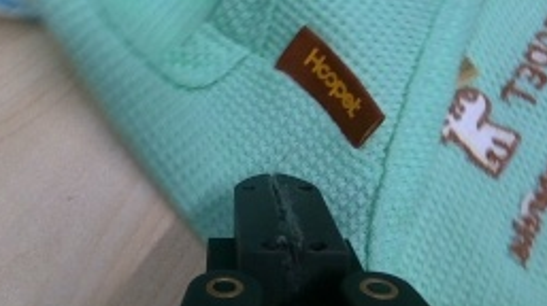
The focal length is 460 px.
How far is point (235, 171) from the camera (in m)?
0.098
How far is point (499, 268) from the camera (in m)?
0.098
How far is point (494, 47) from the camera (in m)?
0.120
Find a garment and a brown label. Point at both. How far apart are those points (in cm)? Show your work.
Garment: at (505, 200), depth ≈ 10.3 cm
Brown label: at (309, 62), depth ≈ 10.1 cm
Gap in the image plane ≈ 5.4 cm
Depth gap = 10.3 - 10.1 = 0.2 cm
Distance = sqrt(gap in the image plane^2 + depth gap^2) = sqrt(5.4^2 + 0.2^2) = 5.4 cm
